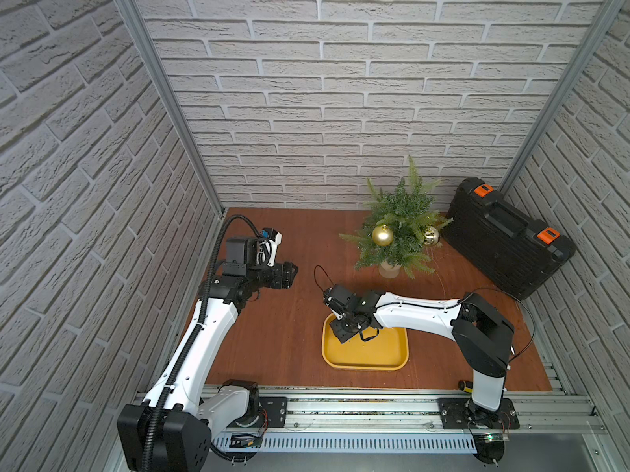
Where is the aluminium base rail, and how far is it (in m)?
(276, 412), 0.750 m
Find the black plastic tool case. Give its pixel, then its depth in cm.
(516, 252), 86.3 cm
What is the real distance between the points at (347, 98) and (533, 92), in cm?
58.0
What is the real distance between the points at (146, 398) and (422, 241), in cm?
64.7
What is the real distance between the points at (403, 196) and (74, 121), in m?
0.751
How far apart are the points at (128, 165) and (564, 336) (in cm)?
132.3
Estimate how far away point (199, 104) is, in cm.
91.7
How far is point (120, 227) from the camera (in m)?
0.704
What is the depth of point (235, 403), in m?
0.596
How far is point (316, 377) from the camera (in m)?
0.818
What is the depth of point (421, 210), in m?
0.787
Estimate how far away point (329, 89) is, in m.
0.877
